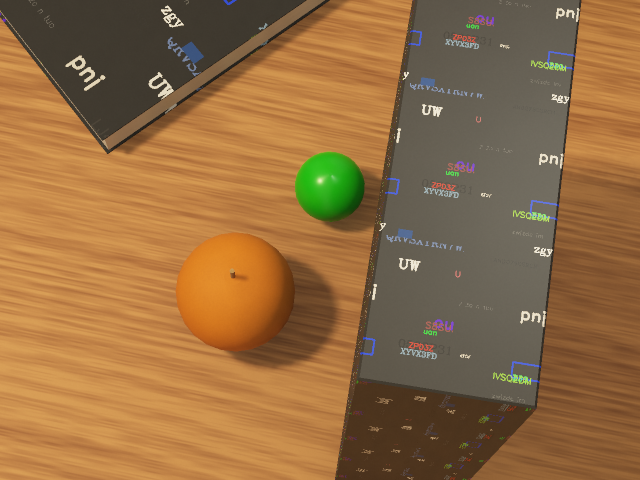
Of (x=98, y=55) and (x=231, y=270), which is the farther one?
(x=98, y=55)

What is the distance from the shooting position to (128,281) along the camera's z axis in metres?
0.74

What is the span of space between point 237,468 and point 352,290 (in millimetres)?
119

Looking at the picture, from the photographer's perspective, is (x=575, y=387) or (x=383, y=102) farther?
(x=383, y=102)

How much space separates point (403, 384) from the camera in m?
0.40

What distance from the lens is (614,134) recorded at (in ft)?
2.53

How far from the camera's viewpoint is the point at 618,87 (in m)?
0.78

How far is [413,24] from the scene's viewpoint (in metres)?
0.44

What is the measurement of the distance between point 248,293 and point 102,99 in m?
0.16

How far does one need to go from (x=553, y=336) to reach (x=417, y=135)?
336 millimetres

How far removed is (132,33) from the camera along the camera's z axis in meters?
0.76

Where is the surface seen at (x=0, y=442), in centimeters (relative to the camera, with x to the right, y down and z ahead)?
(-17.5, 11.1, 70.8)

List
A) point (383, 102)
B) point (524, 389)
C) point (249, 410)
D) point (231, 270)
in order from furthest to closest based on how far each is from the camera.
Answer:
1. point (383, 102)
2. point (249, 410)
3. point (231, 270)
4. point (524, 389)

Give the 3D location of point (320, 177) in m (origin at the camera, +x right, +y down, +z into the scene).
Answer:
(0.000, -0.035, 0.718)

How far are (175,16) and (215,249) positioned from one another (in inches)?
6.35

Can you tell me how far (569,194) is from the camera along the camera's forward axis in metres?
0.76

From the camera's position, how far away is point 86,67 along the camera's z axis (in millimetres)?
755

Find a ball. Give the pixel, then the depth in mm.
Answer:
(329,186), 716 mm
